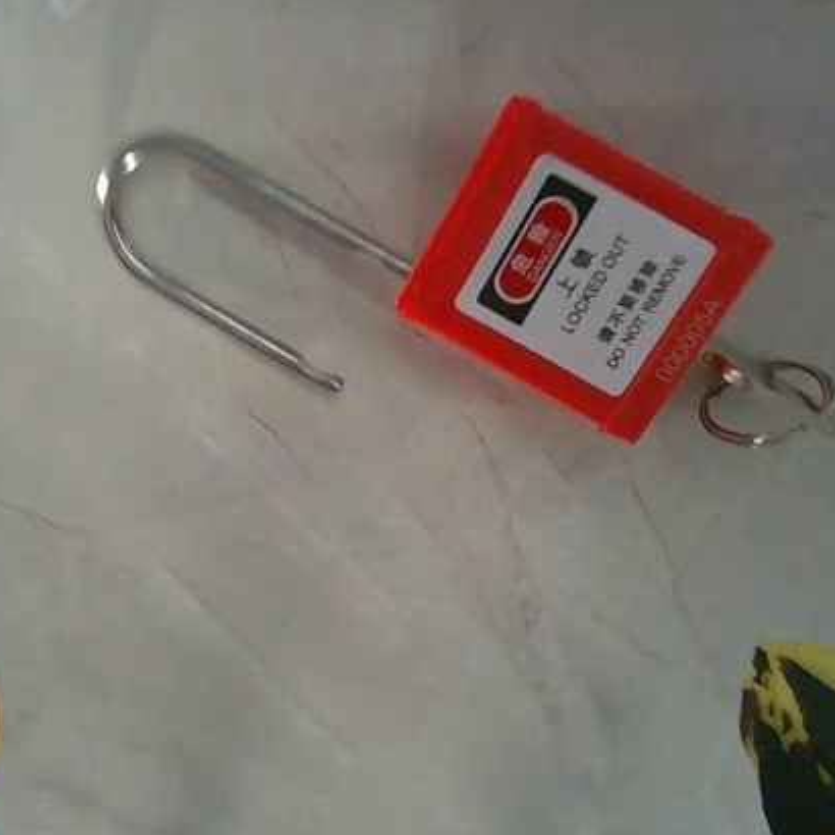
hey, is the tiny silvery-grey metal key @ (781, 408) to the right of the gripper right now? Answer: yes
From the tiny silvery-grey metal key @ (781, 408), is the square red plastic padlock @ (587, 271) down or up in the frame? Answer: up
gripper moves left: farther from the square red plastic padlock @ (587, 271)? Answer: yes
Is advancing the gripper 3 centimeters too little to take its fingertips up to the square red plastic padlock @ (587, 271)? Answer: yes
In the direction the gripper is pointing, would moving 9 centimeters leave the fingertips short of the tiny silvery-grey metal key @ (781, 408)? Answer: no
